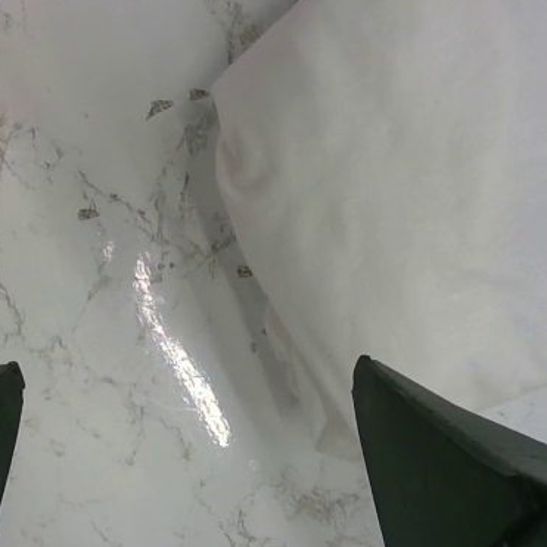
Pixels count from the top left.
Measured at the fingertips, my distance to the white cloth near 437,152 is 15.1 cm.
